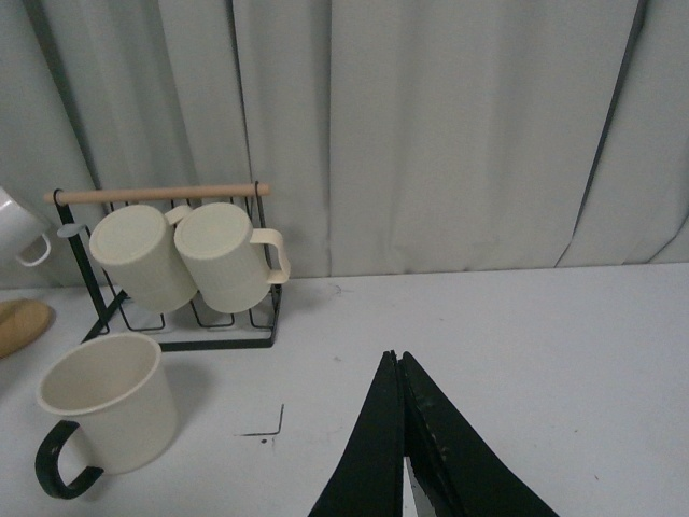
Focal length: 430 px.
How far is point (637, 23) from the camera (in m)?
0.446
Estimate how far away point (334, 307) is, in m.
0.573
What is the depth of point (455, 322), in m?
0.539
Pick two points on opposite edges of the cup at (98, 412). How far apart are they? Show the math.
Physical span ~ 11.3 cm
Endpoints: (70, 352), (126, 471)
Span in the image = sqrt((126 - 70)**2 + (471 - 352)**2) = 132 px
